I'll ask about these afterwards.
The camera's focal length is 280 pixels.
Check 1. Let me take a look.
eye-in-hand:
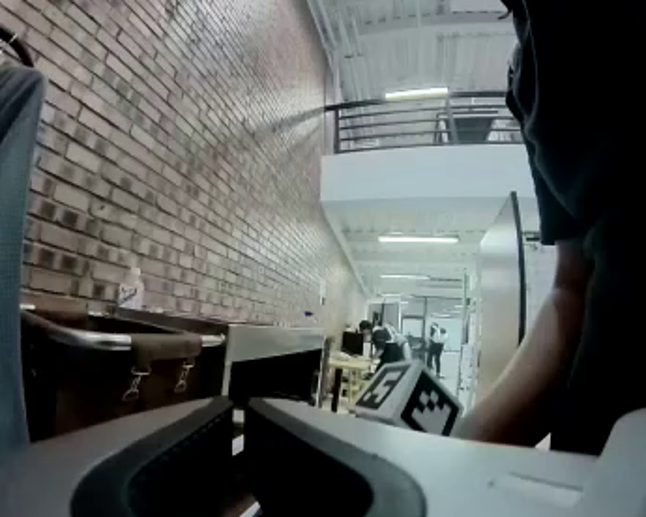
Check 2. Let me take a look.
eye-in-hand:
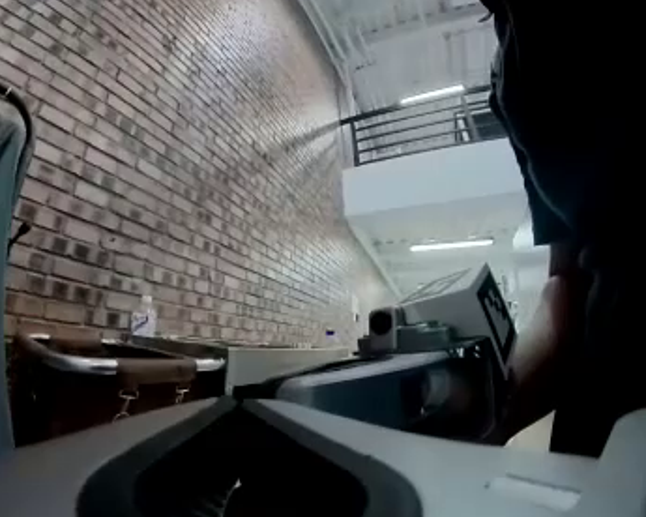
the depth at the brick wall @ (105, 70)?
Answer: 0.67 meters.
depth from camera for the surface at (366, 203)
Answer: 3.20 meters.
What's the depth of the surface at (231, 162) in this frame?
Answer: 1.34 meters.
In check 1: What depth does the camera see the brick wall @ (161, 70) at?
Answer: 0.85 meters.
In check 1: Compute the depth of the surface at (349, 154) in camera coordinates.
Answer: 3.31 meters.
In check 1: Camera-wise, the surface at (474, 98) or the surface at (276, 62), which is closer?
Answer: The surface at (276, 62).
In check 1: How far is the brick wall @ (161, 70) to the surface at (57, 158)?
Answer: 0.60 meters.
